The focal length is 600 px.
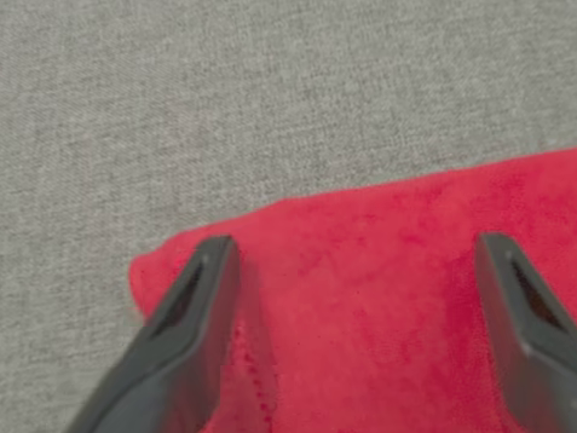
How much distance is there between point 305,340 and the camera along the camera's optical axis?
117 millimetres

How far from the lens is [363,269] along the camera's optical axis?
12.0cm

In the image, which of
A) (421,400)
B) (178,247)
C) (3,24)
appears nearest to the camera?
(421,400)

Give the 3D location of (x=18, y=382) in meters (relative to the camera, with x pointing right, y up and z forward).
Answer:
(-0.054, -0.034, 0.132)

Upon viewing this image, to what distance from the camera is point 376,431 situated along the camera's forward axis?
0.354ft

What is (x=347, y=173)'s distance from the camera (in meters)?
0.135

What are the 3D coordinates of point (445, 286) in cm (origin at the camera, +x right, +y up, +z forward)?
(3.1, -1.4, 11.5)

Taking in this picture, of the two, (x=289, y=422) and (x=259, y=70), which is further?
(x=259, y=70)

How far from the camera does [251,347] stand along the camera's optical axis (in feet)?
0.391

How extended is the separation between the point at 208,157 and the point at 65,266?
39 mm

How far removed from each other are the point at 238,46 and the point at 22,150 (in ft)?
0.201

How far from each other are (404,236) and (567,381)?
54 mm

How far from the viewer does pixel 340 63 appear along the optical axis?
5.96 inches

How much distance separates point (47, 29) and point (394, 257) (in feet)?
0.428

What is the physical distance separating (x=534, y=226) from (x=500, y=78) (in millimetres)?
43

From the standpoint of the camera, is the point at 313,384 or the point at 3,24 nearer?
the point at 313,384

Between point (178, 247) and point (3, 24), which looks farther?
point (3, 24)

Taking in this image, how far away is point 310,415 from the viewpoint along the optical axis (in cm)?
11.2

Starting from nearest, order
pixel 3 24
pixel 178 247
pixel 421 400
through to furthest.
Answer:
pixel 421 400 < pixel 178 247 < pixel 3 24

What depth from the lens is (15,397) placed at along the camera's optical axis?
0.131m

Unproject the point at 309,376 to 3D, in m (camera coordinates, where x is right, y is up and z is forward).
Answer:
(0.004, -0.030, 0.114)

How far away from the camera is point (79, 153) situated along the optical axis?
0.515 feet

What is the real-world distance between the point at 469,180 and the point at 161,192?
0.071m
